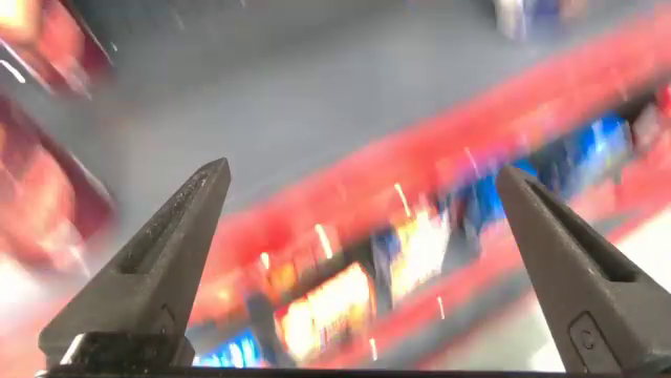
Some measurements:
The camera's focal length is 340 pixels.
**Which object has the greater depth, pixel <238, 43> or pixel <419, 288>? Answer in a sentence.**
The more distant is pixel <419, 288>.

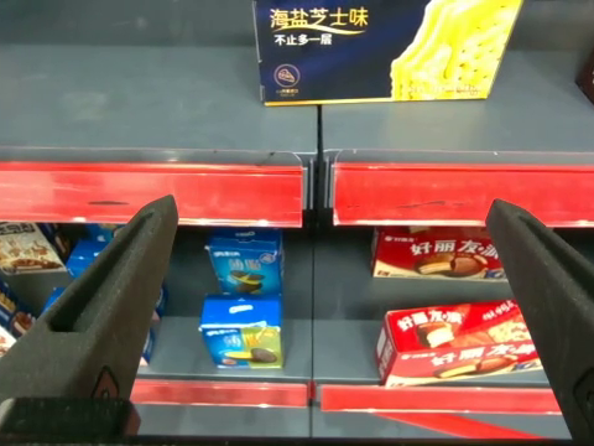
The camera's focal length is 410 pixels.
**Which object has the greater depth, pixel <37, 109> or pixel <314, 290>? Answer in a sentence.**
The more distant is pixel <314, 290>.

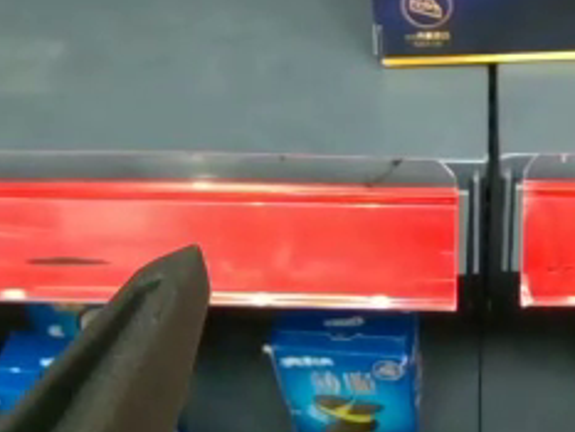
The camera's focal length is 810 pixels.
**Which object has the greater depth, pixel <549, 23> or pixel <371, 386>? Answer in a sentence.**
The more distant is pixel <371, 386>.

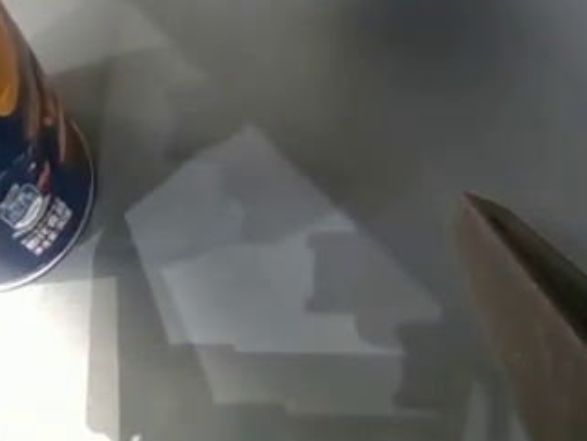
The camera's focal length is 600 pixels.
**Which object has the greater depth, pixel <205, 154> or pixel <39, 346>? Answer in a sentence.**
The more distant is pixel <205, 154>.

